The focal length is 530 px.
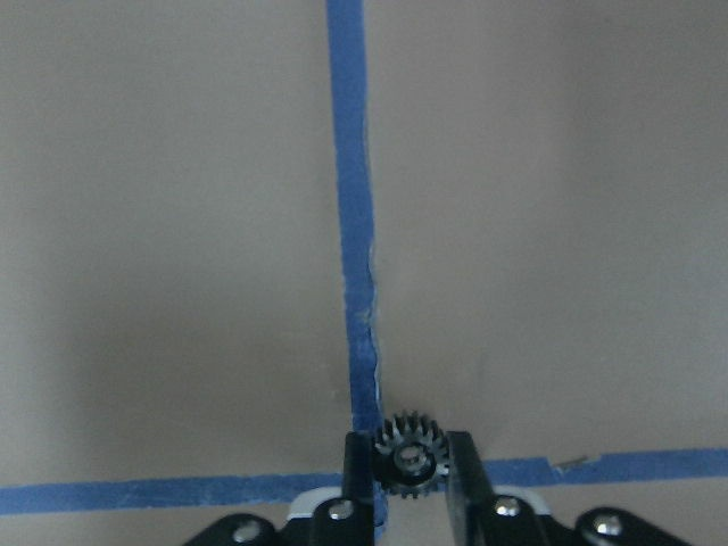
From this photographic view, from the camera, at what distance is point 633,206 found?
0.497 feet

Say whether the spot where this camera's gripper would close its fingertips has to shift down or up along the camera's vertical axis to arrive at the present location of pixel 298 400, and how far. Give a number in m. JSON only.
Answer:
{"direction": "up", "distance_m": 0.019}

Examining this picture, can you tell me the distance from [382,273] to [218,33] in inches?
3.19

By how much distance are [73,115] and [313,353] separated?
9.7 cm

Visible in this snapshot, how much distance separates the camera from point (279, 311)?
0.16 meters

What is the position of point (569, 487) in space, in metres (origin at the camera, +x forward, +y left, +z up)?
(0.166, -0.064, -0.067)

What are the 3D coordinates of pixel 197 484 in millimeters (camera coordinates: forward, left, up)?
(167, 54, -66)

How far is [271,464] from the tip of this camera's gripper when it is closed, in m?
0.04

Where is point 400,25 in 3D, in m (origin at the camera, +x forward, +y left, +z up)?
(0.144, -0.009, 0.068)

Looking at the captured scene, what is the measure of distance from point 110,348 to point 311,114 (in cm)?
9.3

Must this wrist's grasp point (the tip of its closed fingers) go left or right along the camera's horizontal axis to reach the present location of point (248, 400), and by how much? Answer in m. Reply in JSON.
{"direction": "left", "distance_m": 0.049}

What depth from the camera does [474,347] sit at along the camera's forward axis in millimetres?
159

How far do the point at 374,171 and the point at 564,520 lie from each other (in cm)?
9.8

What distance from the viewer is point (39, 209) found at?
15.4 centimetres

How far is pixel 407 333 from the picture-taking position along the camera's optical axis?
0.16 meters

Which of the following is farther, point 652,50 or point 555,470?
point 555,470

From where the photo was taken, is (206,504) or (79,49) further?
(206,504)

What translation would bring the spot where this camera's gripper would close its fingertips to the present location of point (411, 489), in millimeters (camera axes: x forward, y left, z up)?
(-11, 0, -3)

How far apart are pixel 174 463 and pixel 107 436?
0.074 ft

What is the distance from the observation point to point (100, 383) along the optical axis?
0.16 meters

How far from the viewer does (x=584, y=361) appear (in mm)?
159

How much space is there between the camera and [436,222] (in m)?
0.15

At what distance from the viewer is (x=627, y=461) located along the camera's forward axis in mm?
164

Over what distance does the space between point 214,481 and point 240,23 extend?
5.40 inches
